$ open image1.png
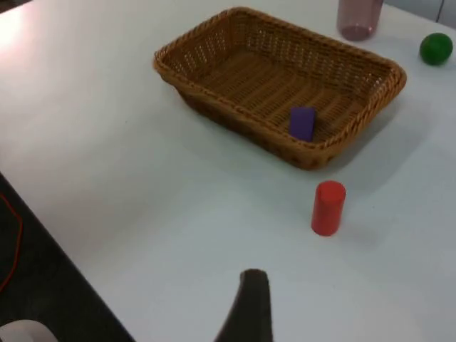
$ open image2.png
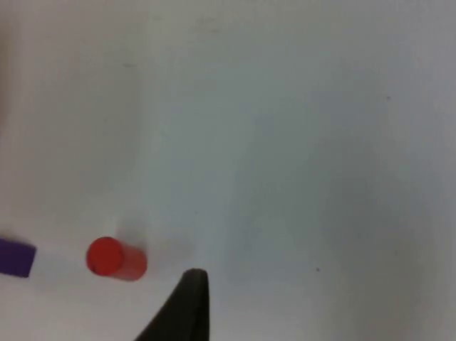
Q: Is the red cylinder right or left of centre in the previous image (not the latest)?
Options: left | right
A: right
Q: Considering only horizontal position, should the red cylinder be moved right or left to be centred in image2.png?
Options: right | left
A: right
